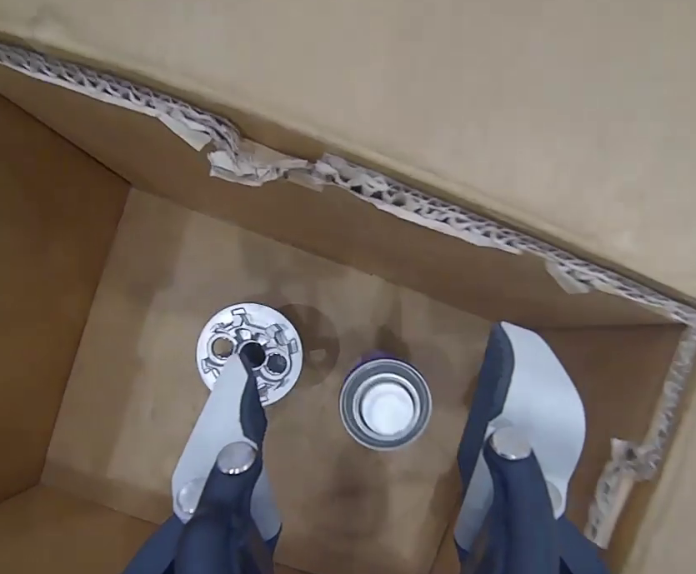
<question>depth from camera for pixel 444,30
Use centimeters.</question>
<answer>approx. 12.1 centimeters</answer>
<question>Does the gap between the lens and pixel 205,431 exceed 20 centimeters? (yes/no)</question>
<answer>no</answer>
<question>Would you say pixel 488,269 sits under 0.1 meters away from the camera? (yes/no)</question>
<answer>no</answer>
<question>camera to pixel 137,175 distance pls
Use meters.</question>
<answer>approx. 0.251 meters</answer>
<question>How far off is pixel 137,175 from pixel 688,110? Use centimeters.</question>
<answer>approx. 26.4 centimeters</answer>
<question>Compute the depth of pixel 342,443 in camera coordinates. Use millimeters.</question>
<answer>approx. 276 millimeters</answer>
